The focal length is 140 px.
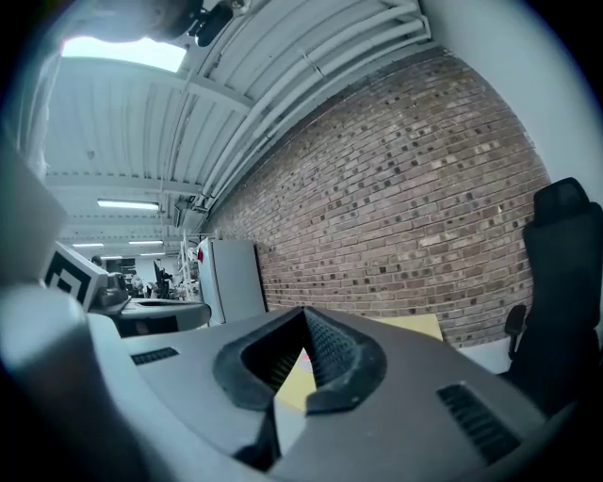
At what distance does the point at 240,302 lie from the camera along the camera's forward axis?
4.434 feet

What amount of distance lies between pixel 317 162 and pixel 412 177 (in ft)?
2.511

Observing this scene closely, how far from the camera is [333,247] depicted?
3.533 feet

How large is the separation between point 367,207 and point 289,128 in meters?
1.279

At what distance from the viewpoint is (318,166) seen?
1.150 m

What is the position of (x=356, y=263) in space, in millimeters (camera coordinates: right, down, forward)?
(379, 195, 955)

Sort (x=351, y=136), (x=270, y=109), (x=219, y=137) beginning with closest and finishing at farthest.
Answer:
(x=351, y=136) < (x=270, y=109) < (x=219, y=137)

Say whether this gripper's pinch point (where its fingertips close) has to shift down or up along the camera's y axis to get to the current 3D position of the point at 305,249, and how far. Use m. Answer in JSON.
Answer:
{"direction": "down", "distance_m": 0.074}

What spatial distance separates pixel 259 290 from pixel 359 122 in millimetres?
1932

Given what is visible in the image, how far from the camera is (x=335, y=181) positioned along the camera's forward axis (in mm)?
1053

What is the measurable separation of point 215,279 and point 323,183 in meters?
1.347

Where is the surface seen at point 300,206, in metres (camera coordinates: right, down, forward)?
(-0.026, -0.267, 1.287)

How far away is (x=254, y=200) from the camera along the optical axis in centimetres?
178.8

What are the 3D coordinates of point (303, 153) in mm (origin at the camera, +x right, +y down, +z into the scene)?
(9, -789, 1258)

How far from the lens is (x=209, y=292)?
127.2 cm

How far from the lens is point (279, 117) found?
1.213 meters

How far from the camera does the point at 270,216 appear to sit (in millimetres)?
1564

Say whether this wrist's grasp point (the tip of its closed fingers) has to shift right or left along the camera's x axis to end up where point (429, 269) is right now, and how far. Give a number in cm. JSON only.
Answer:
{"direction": "right", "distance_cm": 74.6}

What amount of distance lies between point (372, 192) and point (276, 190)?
3.302 feet

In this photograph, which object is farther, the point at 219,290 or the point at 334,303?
the point at 219,290

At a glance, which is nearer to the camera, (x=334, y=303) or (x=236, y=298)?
(x=334, y=303)

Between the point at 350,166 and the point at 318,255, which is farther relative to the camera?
the point at 318,255

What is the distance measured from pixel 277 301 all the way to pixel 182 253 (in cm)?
261.7

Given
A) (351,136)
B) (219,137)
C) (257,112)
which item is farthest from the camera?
(219,137)

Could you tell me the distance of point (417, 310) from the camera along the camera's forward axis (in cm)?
67.7

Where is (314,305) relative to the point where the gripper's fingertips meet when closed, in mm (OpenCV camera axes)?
(108, 570, 1076)

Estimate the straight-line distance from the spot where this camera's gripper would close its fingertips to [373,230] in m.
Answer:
0.914
